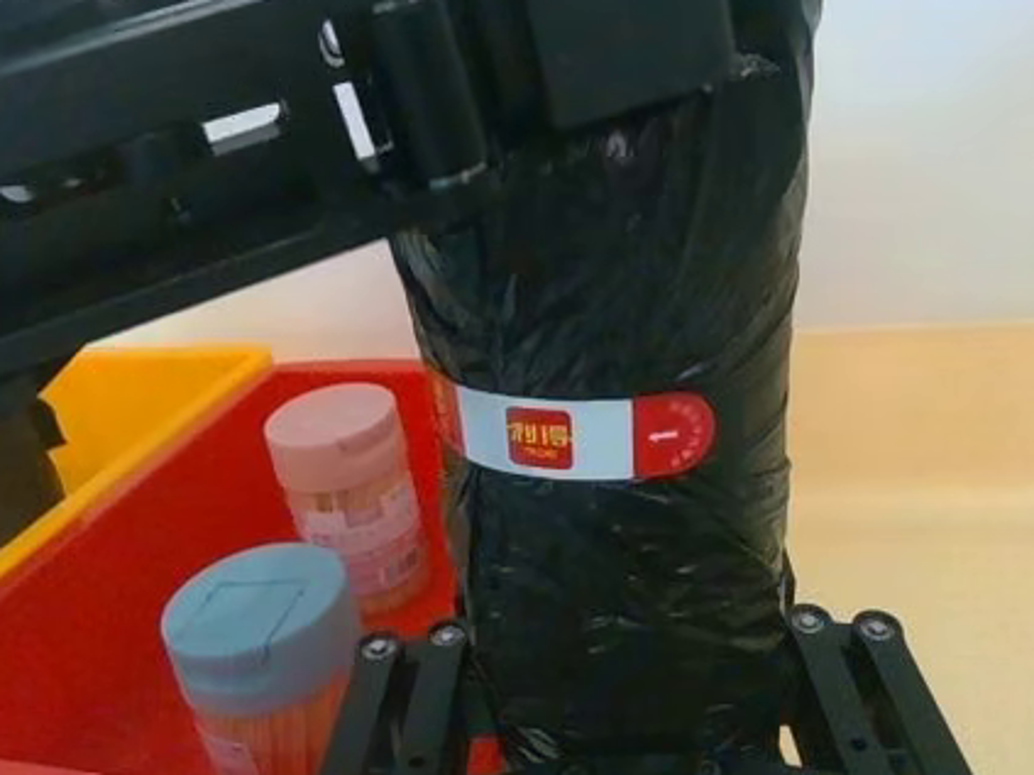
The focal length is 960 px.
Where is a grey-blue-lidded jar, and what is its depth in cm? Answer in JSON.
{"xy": [260, 634], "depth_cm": 24.4}
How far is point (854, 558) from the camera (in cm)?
37.8
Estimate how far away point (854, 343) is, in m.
0.390
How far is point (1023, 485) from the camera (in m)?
0.397
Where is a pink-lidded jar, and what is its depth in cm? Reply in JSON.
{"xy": [336, 438], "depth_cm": 34.1}
